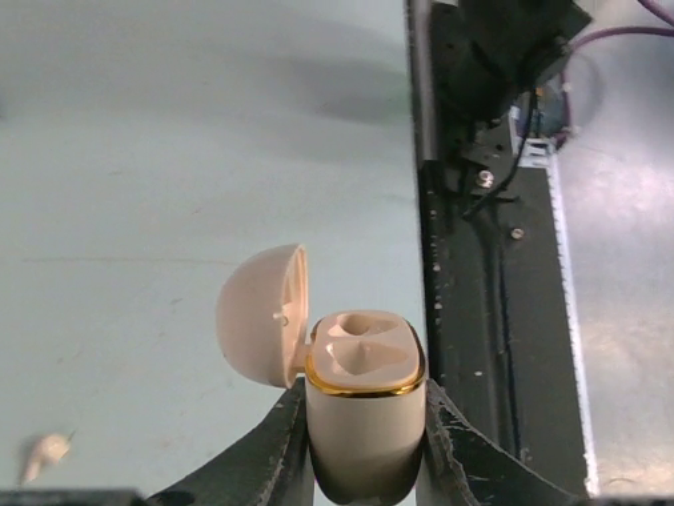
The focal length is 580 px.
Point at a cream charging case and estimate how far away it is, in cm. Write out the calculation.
Position in the image: (358, 360)
Edge pixels: (255, 255), (415, 474)
Apparent span = sqrt((415 - 255)^2 + (474 - 255)^2) = 271 px
Real span ≈ 5.0 cm
Distance = focal length * real span / apparent span = 580 * 5.0 / 271 = 10.7 cm
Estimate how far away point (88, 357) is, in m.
0.373
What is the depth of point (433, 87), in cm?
50.5
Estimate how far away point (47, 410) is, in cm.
35.7
